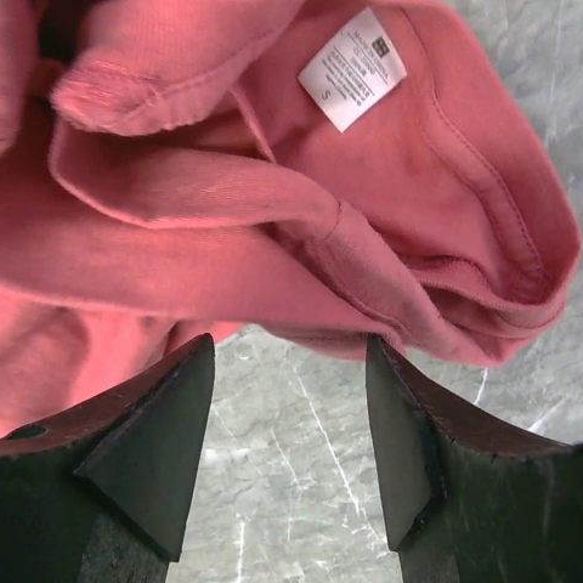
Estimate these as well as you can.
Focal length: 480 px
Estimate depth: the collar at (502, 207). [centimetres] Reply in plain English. The estimated depth of the collar at (502, 207) from the camera is 16.8 cm.
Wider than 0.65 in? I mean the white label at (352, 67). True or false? true
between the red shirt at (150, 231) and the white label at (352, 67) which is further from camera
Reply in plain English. Given the red shirt at (150, 231) and the white label at (352, 67), the farther one from the lens is the white label.
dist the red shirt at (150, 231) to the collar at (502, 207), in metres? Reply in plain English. The estimated distance from the collar at (502, 207) to the red shirt at (150, 231) is 0.119 m.
